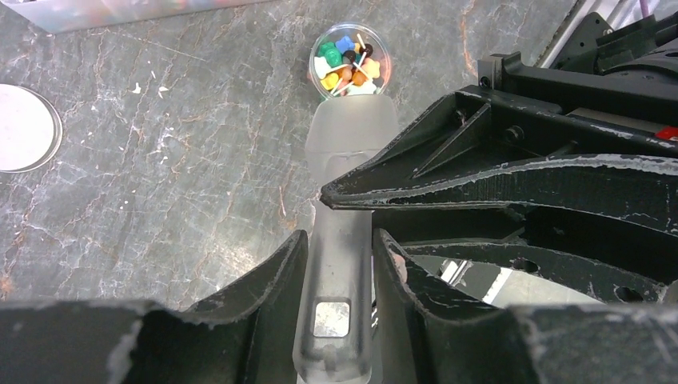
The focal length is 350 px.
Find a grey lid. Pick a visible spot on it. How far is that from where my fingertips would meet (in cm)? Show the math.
Where the fingertips would meet: pixel (339, 236), depth ≈ 14.9 cm
Grey lid: pixel (24, 128), depth ≈ 32.9 cm
Ahead = object depth - fingertip depth = 32.9 - 14.9 = 18.0 cm
Right of the fingertips ≈ -30.5 cm
Down from the fingertips ≈ -8.1 cm
Straight-line distance = √(ahead² + right² + down²) = √(18.0² + (-30.5)² + (-8.1)²) = 36.3 cm
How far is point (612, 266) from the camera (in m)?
0.115
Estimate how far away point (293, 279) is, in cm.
10.7
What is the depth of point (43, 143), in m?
0.333
